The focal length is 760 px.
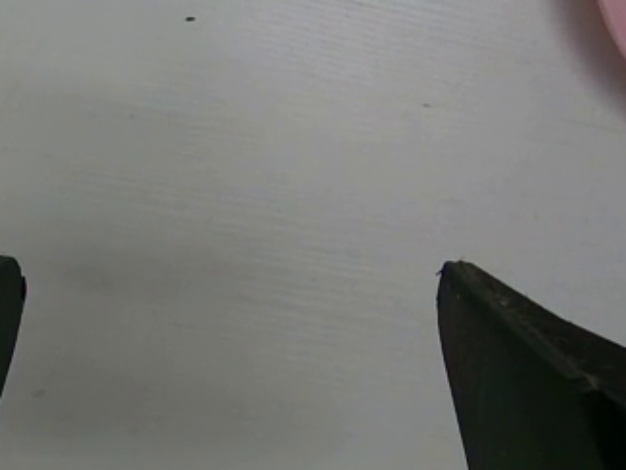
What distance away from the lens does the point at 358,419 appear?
36.7 cm

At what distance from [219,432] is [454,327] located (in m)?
0.239

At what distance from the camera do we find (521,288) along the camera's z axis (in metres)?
0.365

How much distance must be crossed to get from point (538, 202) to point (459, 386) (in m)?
0.234

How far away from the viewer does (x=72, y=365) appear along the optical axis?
0.337m

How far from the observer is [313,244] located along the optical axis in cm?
34.2

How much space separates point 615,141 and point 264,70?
165mm

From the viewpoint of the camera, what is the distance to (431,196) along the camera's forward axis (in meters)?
0.346

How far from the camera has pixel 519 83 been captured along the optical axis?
34.0cm

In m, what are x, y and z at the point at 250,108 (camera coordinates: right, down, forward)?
(-0.027, -0.055, 0.322)

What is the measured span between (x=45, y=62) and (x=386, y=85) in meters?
0.146

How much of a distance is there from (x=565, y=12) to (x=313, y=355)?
0.626 feet

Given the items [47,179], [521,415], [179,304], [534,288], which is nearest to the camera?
[521,415]

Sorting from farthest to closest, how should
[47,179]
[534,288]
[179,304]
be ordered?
[534,288]
[179,304]
[47,179]

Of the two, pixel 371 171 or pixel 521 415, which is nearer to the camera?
pixel 521 415

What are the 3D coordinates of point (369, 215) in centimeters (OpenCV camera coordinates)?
(2.5, -0.9, 34.3)

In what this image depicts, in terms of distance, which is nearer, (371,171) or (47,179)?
(47,179)

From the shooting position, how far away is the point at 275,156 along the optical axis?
1.081 ft

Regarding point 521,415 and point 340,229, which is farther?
point 340,229

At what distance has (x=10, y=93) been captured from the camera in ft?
0.997

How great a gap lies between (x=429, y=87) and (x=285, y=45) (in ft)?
0.218

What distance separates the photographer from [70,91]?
0.308 meters

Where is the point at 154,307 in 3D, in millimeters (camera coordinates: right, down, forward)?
(-71, 33, 337)
